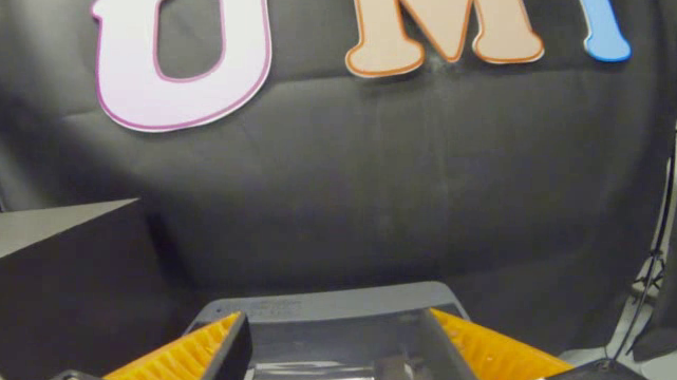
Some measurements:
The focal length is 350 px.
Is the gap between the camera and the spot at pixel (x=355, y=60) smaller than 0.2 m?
nope
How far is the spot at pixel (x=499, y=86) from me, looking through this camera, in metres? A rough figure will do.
0.40 m
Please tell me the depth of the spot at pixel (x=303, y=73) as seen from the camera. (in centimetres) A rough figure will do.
40 cm
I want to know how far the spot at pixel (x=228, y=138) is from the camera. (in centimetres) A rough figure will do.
41 cm
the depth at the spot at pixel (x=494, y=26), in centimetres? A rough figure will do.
39 cm
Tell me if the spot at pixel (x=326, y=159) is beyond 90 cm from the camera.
nope
